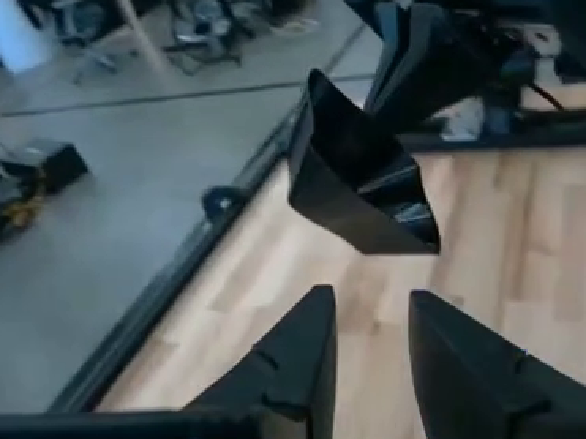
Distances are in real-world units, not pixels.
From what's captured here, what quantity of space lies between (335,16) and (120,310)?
129.86 inches

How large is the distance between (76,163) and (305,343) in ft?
12.05

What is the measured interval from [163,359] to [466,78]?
475mm

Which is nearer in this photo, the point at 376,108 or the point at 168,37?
the point at 376,108

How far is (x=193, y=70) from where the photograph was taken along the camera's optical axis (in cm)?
446.6

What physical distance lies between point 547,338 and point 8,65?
5914 mm

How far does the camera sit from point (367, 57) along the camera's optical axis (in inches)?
137.42

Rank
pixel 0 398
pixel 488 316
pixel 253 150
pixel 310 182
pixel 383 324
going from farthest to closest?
pixel 253 150 → pixel 0 398 → pixel 383 324 → pixel 488 316 → pixel 310 182

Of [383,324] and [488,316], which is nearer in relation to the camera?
[488,316]

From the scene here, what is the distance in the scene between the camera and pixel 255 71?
13.133 feet

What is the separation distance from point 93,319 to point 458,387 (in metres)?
2.33

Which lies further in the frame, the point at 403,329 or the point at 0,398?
the point at 0,398

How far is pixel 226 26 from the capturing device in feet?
14.21

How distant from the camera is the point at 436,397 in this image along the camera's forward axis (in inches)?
3.28

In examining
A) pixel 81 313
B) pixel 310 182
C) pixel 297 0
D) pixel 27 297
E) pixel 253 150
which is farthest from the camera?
pixel 297 0

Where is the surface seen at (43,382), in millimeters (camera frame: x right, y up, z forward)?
(-941, -619, 1993)

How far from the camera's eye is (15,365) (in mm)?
2129

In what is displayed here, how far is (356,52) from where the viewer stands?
3.61 meters

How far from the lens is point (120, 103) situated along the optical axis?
170.90 inches

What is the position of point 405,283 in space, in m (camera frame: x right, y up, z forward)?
(0.127, -0.072, 0.571)

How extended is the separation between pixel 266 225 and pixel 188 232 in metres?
1.80

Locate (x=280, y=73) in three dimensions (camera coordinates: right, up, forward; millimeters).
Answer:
(-88, 1080, 3802)

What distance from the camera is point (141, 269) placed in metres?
2.38
